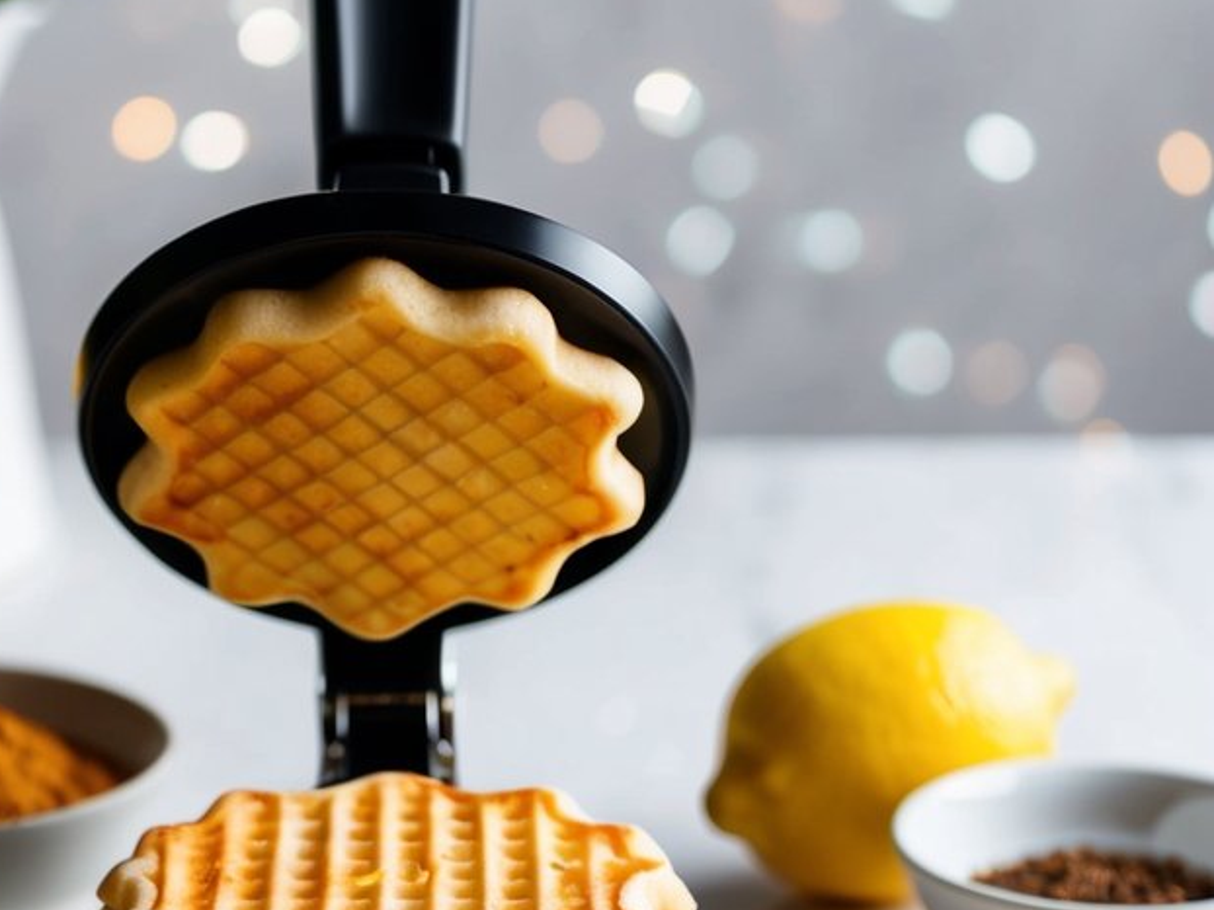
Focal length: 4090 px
Query: Checking: how far is the whole yellow lemon at pixel x=871, y=735 from my camera right now, in centimetres? Roughly is fine.
Result: From the viewpoint of this photo, the whole yellow lemon at pixel x=871, y=735 is 91 cm away.
Query: Measure the width of the whole yellow lemon at pixel x=871, y=735 from the image. [centimetres] Roughly is fine.
Result: The width of the whole yellow lemon at pixel x=871, y=735 is 6 cm.
Query: Could you work out the distance between the whole yellow lemon at pixel x=871, y=735 and the pizzelle cookie at pixel x=395, y=905, in centimetres? Roughly is fine.
Result: The distance from the whole yellow lemon at pixel x=871, y=735 to the pizzelle cookie at pixel x=395, y=905 is 19 cm.
Query: depth of the pizzelle cookie at pixel x=395, y=905
[centimetres] Roughly is fine.
Result: Relative to the camera, the pizzelle cookie at pixel x=395, y=905 sits at a depth of 76 cm.
